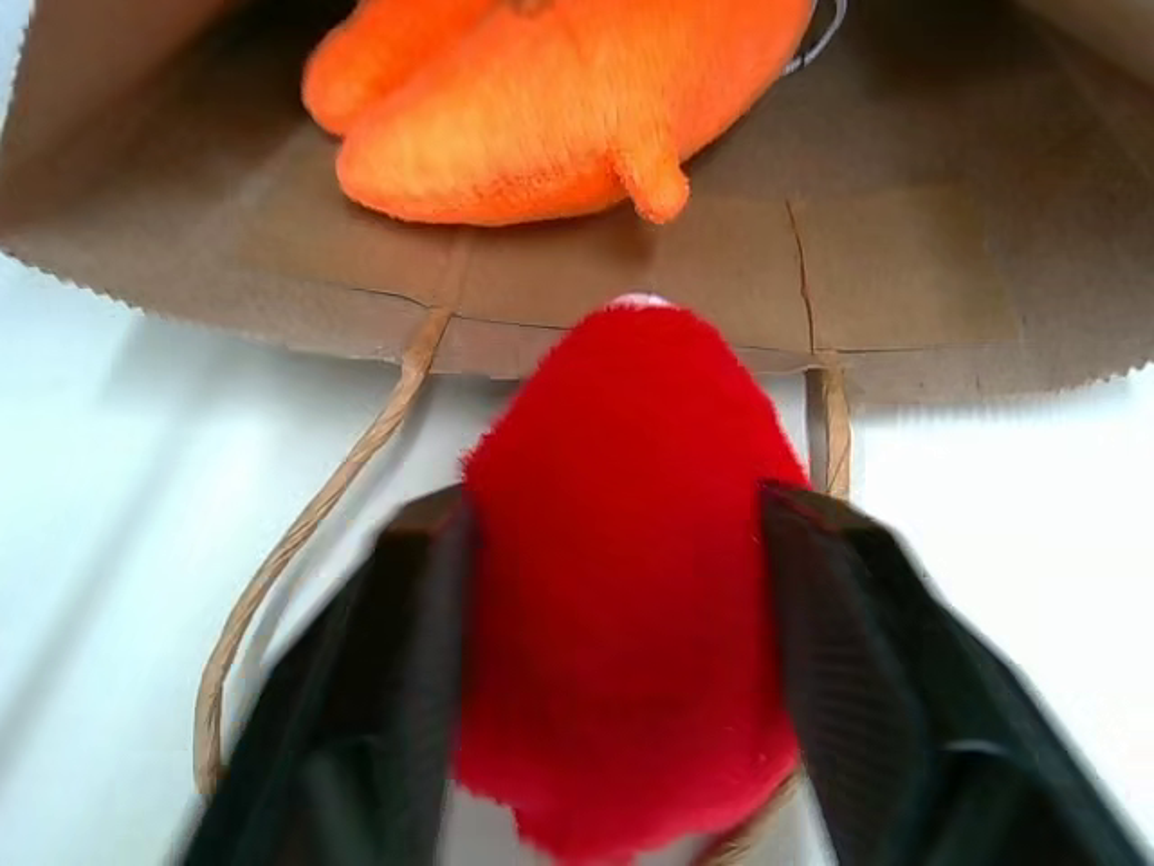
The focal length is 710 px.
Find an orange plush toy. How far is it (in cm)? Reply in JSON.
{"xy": [482, 112], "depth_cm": 13.2}
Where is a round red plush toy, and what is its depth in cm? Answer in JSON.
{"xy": [626, 726], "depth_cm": 8.6}
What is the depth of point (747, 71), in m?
0.138
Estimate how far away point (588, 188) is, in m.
0.135
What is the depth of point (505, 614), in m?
0.092
